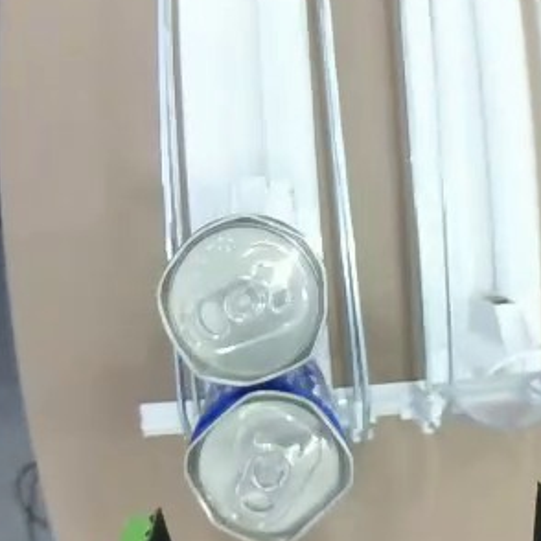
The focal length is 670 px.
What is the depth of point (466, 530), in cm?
36.4
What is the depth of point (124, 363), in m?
0.337
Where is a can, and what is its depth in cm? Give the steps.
Location: (240, 295)
Endpoints: (241, 216), (241, 383)
Span in pixels = 383 − 216 = 167 px
Real span ≈ 5.0 cm
Depth = focal length × real span ÷ span in pixels = 670 × 5.0 ÷ 167 = 20.1 cm
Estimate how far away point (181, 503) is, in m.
0.349
